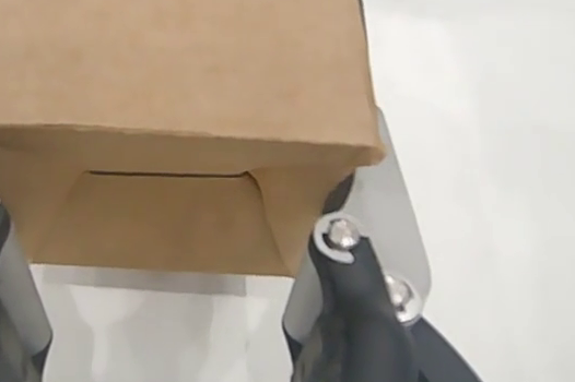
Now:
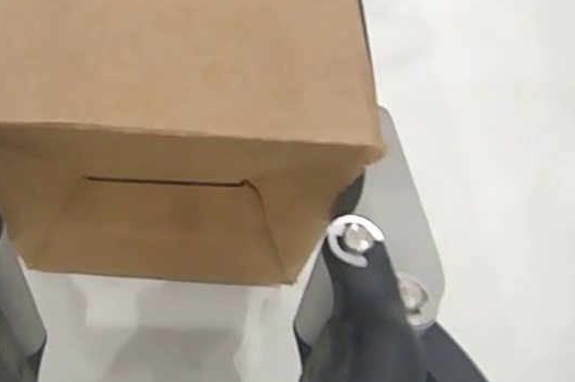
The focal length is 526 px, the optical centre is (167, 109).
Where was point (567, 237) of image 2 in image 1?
[534, 278]
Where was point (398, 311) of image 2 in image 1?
on the gripper
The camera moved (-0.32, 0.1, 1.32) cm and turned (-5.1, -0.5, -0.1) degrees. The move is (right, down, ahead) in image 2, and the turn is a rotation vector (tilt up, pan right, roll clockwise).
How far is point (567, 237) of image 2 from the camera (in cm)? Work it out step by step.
Match in image 1: (534, 278)
Lens distortion: too large to triangulate
Depth ≈ 17.5 cm
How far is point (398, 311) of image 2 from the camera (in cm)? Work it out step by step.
Match in image 1: it moves with the camera, so can't triangulate
Depth ≈ 7.6 cm
